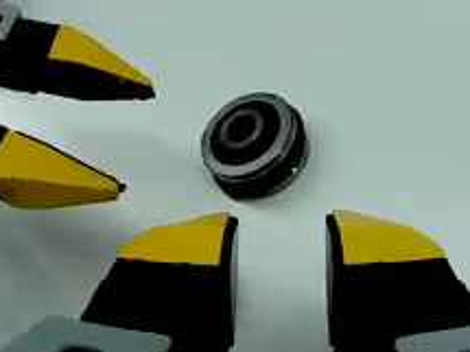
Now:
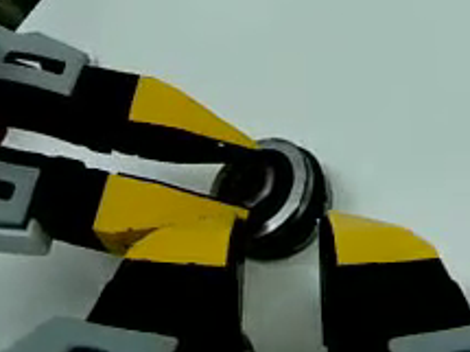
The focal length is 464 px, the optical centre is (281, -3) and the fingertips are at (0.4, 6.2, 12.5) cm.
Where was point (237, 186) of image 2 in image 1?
[225, 134]
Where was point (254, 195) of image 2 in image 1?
[241, 139]
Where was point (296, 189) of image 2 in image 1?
[280, 137]
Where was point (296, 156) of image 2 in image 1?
[284, 110]
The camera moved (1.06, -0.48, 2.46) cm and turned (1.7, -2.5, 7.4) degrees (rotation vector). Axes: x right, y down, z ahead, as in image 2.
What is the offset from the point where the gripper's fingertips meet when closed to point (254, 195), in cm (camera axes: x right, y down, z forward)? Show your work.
Same point in image 1: (241, 139)
Lens distortion: too large to triangulate
Depth by eye: about 14.4 cm
Right of the camera: about -0.9 cm
Down from the camera: about 6.6 cm
Offset = (right, down, depth) - fingertips = (-0.9, 6.6, 14.4) - (0.4, 6.2, 12.5) = (-1.3, 0.4, 1.9) cm
Would the fingertips close on that exact spot? no
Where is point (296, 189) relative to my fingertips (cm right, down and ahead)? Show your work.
Same point in image 1: (280, 137)
Lens distortion: too large to triangulate
Depth by eye: about 14.1 cm
Right of the camera: about 0.5 cm
Down from the camera: about 6.2 cm
Offset = (right, down, depth) - fingertips = (0.5, 6.2, 14.1) - (0.4, 6.2, 12.5) = (0.1, 0.0, 1.6) cm
Would the fingertips close on that exact spot? no
